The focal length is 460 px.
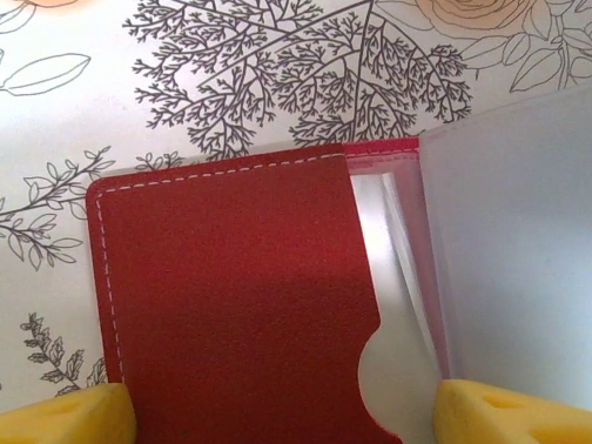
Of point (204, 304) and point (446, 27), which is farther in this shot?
point (446, 27)

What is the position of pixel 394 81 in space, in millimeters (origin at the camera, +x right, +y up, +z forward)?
(24, 35, 115)

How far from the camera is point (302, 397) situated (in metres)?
0.096

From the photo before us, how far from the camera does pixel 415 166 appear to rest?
0.110 metres

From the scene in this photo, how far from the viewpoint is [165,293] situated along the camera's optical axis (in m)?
0.097

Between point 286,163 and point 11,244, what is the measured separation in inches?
2.51

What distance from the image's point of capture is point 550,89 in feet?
0.393

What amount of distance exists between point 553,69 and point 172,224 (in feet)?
0.341

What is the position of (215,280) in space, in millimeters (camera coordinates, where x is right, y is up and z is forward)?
(-18, -13, 99)

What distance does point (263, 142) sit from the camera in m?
0.108

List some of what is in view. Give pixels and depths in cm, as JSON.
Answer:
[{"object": "red wallet", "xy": [248, 340], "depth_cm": 9.7}]

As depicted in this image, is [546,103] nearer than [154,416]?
No

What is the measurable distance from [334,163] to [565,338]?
0.221 feet

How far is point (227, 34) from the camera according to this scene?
0.112m

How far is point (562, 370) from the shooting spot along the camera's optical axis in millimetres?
106

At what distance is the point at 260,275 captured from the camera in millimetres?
100

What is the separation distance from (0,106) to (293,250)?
0.247 ft
